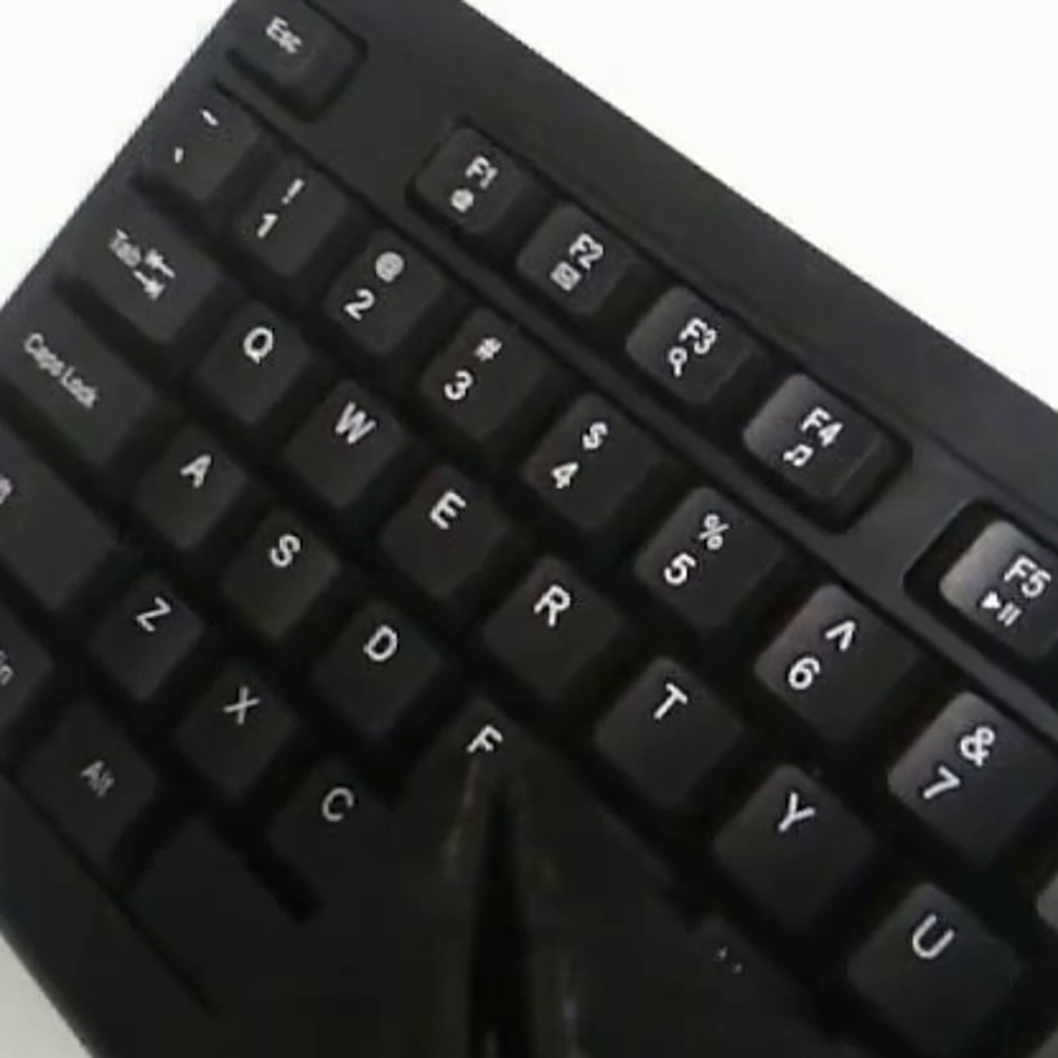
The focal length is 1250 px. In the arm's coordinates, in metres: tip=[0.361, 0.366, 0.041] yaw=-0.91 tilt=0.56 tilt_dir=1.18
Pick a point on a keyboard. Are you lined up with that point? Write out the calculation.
Keyboard: at (410, 431)
Where the gripper would land: (570, 869)
Gap right in the image: about -0.024 m
Gap up in the image: about 0.057 m
Image right, in the arm's axes = (cos(yaw), sin(yaw)) = (cos(-0.91), sin(-0.91)) = (0.614, -0.790)
Image up, in the arm's axes = (-sin(yaw), cos(yaw)) = (0.790, 0.614)
Move = gap right * image right + gap up * image up = -0.024 * (0.614, -0.790) + 0.057 * (0.790, 0.614) = (0.030, 0.054) m
New position = tip + move = (0.361, 0.366) + (0.030, 0.054) = (0.391, 0.420) m
Distance to move = sqrt(0.030^2 + 0.054^2) = 0.062 m
Lined up (within 0.02 m)? 0.062 >= 0.02, so no
